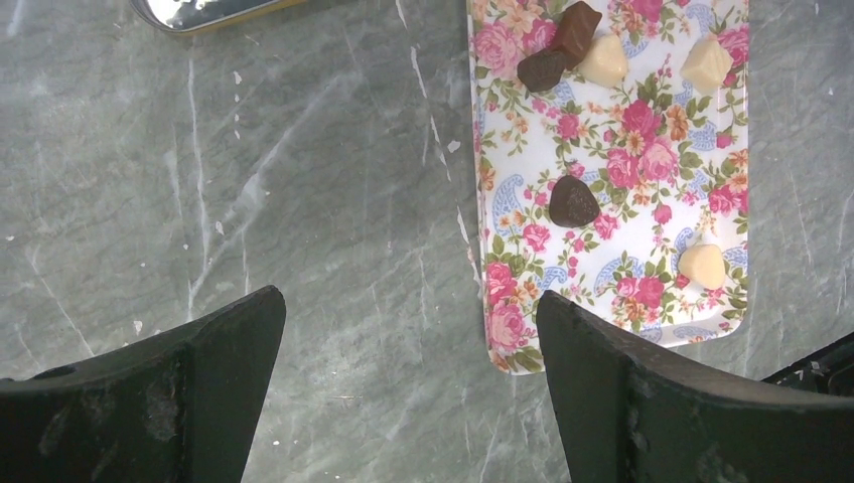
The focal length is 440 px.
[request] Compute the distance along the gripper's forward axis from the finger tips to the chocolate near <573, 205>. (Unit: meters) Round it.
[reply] 0.11
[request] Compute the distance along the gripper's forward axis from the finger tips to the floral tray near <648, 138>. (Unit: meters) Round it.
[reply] 0.17
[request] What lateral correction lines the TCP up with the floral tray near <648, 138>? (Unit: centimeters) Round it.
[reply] right 16
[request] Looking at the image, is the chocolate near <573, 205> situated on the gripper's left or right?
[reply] right
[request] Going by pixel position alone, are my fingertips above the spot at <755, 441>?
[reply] yes
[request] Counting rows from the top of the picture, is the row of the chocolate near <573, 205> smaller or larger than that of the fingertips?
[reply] smaller
